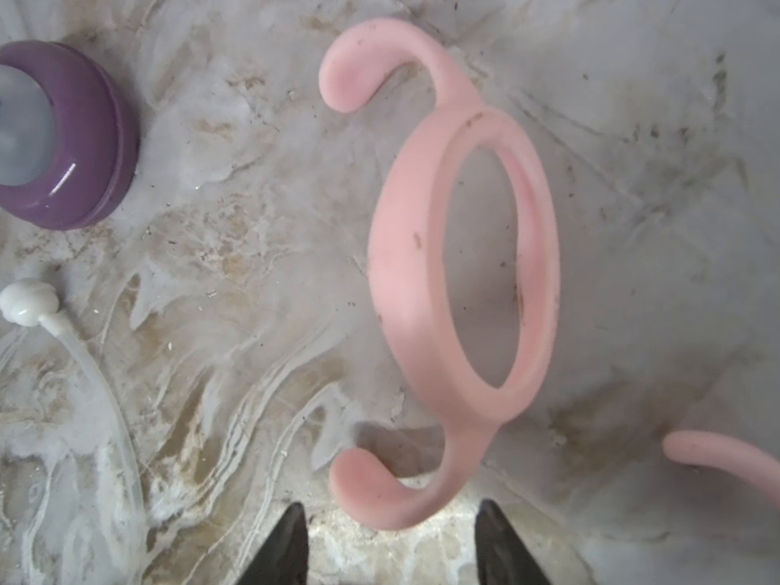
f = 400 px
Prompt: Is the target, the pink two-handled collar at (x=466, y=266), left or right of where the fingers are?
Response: Right

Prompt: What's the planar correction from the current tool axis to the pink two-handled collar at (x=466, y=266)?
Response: Right 0.9 inches, up 1.5 inches

